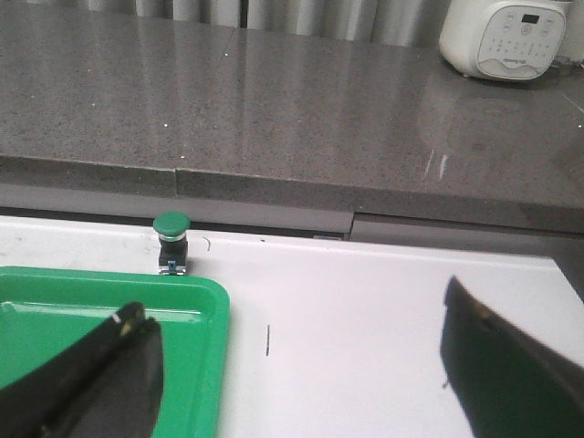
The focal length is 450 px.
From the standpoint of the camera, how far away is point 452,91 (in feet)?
2.783

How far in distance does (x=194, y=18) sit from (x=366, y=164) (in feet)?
2.077

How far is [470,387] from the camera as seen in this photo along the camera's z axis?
0.330 ft

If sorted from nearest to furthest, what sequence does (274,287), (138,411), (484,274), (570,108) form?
1. (138,411)
2. (274,287)
3. (484,274)
4. (570,108)

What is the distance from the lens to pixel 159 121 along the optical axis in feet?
2.045

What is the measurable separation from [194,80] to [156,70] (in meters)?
0.072

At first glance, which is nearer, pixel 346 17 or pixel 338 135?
pixel 338 135

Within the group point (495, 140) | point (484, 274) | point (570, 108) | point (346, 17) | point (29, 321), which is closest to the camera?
point (29, 321)

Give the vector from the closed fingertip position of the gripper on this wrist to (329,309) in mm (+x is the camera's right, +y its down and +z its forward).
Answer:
(43, 82, 391)

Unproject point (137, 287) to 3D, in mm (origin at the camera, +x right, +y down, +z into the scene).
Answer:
(-158, 83, 470)

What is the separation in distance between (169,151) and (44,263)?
19.2 cm

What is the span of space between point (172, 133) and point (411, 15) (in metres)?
0.673

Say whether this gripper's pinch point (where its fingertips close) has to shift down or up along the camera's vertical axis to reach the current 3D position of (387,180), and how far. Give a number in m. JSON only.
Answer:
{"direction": "up", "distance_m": 0.068}

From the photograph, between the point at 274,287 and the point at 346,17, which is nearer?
the point at 274,287

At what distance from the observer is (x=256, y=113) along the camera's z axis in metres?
0.680

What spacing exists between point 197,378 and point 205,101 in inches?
16.75

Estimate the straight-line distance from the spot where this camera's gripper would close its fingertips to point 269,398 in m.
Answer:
0.331

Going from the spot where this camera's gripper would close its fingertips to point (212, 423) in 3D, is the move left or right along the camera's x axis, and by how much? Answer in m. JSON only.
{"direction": "left", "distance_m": 0.065}

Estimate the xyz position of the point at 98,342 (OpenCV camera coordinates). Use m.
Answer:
(-0.038, 0.027, 0.091)

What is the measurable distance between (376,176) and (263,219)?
157 millimetres

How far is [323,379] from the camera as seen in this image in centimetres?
43.7

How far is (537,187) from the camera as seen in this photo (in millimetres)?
593

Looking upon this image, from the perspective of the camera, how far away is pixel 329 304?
1.689ft

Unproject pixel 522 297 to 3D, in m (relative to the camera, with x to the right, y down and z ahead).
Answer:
(0.287, 0.110, 0.557)

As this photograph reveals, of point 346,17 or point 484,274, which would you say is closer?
point 484,274

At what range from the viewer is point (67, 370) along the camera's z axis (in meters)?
0.081

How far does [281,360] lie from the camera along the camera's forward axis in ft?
1.470
